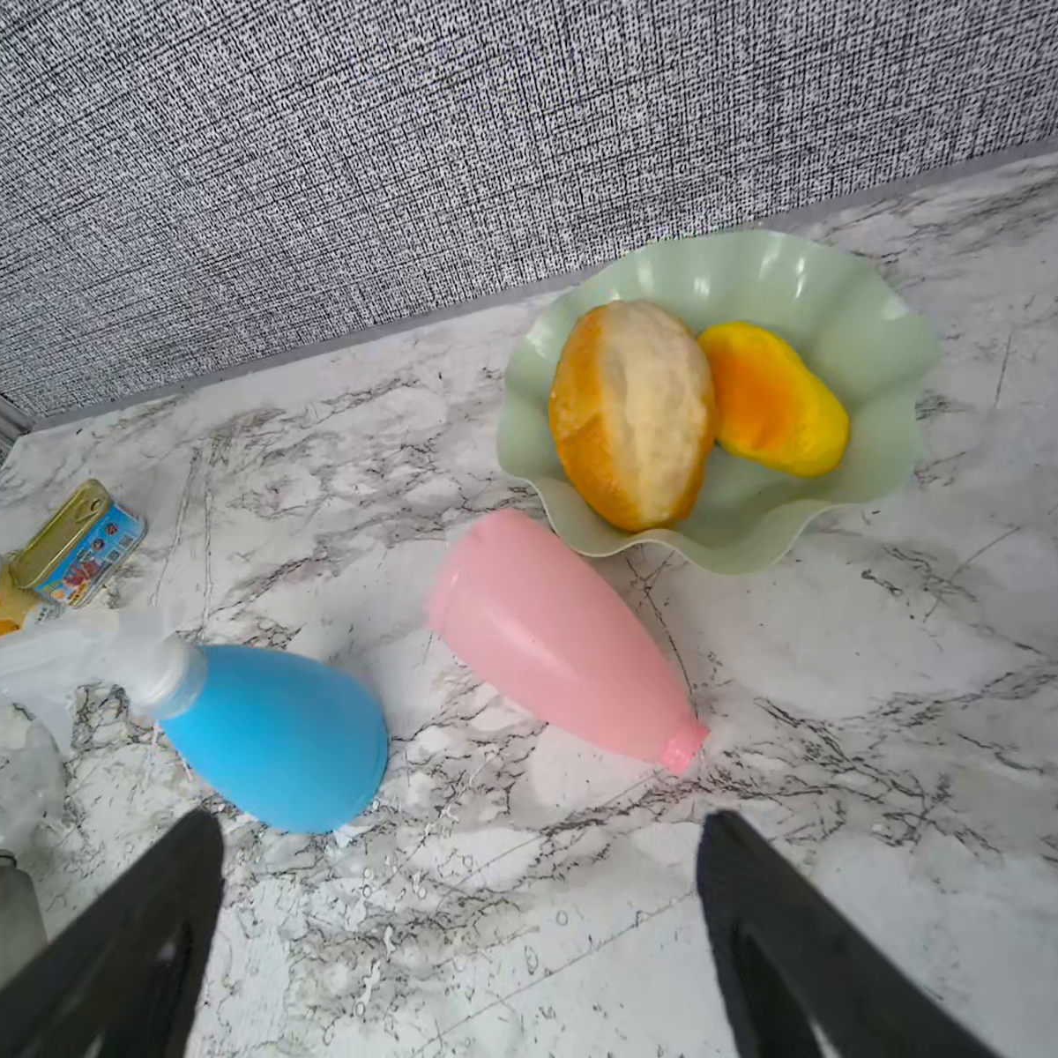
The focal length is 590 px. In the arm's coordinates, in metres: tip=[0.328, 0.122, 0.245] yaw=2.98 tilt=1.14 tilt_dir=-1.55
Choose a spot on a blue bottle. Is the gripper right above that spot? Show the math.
Blue bottle: at (277, 733)
Where the gripper would land: (655, 942)
Offset right in the picture ≈ -0.154 m
Offset up in the picture ≈ 0.075 m
Picture right, in the arm's axes = (cos(yaw), sin(yaw)) = (cos(2.98), sin(2.98)) = (-0.987, 0.161)
Picture up, in the arm's axes = (-sin(yaw), cos(yaw)) = (-0.161, -0.987)
Move = offset right * picture right + offset up * picture up = -0.154 * (-0.987, 0.161) + 0.075 * (-0.161, -0.987) = (0.140, -0.099) m
Target = tip + move = (0.328, 0.122) + (0.140, -0.099) = (0.468, 0.023) m
Distance to move = sqrt(0.140^2 + (-0.099)^2) = 0.171 m
Lined up (within 0.02 m)? 0.171 >= 0.02, so no
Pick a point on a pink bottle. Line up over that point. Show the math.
Pink bottle: at (535, 622)
Where the gripper would land: (655, 942)
Offset right in the picture ≈ -0.026 m
Offset up in the picture ≈ 0.115 m
Picture right, in the arm's axes = (cos(yaw), sin(yaw)) = (cos(2.98), sin(2.98)) = (-0.987, 0.161)
Picture up, in the arm's axes = (-sin(yaw), cos(yaw)) = (-0.161, -0.987)
Move = offset right * picture right + offset up * picture up = -0.026 * (-0.987, 0.161) + 0.115 * (-0.161, -0.987) = (0.007, -0.118) m
Target = tip + move = (0.328, 0.122) + (0.007, -0.118) = (0.335, 0.004) m
Distance to move = sqrt(0.007^2 + (-0.118)^2) = 0.118 m
Lined up to begin with (within 0.02 m)? 0.118 >= 0.02, so no
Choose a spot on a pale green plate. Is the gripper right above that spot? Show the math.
Pale green plate: at (777, 280)
Where the gripper would land: (655, 942)
Offset right in the picture ≈ 0.135 m
Offset up in the picture ≈ 0.309 m
Picture right, in the arm's axes = (cos(yaw), sin(yaw)) = (cos(2.98), sin(2.98)) = (-0.987, 0.161)
Picture up, in the arm's axes = (-sin(yaw), cos(yaw)) = (-0.161, -0.987)
Move = offset right * picture right + offset up * picture up = 0.135 * (-0.987, 0.161) + 0.309 * (-0.161, -0.987) = (-0.183, -0.283) m
Target = tip + move = (0.328, 0.122) + (-0.183, -0.283) = (0.145, -0.161) m
Distance to move = sqrt((-0.183)^2 + (-0.283)^2) = 0.337 m
Lined up (within 0.02 m)? 0.337 >= 0.02, so no
